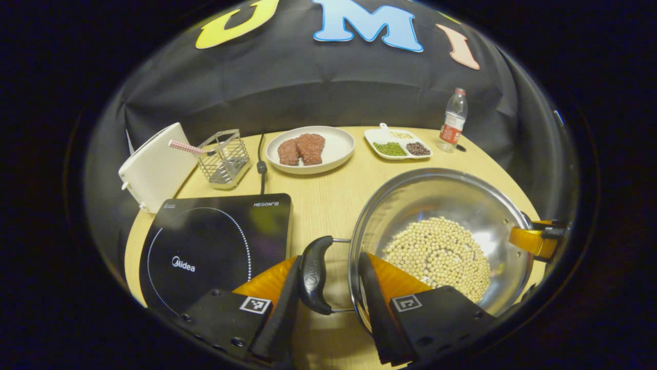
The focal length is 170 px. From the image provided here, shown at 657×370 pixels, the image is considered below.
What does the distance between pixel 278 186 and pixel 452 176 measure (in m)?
0.314

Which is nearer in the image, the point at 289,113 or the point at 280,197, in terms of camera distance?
the point at 280,197

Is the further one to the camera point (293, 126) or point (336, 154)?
point (293, 126)

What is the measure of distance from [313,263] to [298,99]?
490 millimetres

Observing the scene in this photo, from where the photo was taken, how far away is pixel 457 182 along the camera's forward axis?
0.194 m

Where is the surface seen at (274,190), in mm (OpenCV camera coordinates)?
(-108, 9, 316)

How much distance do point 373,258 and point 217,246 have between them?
182 millimetres

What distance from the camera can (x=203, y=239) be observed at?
0.165 m

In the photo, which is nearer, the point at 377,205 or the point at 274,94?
the point at 377,205

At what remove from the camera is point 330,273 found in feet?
0.615

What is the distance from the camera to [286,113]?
0.463 metres

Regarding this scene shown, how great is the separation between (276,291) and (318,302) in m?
0.033

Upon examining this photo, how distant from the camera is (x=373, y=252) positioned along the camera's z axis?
183 millimetres

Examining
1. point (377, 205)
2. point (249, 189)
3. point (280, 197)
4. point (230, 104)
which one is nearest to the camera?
point (377, 205)

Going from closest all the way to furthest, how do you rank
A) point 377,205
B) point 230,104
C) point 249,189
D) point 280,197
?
1. point 377,205
2. point 280,197
3. point 249,189
4. point 230,104

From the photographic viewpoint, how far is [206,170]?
29.4 cm

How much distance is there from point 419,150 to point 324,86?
13.42 inches

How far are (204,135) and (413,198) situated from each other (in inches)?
27.60

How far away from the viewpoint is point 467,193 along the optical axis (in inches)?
7.60

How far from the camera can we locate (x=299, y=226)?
0.811ft

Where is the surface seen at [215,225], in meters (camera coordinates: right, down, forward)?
(-0.157, 0.061, 0.184)

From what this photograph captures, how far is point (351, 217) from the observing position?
25.7 cm

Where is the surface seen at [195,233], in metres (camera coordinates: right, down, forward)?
(-0.193, 0.076, 0.171)
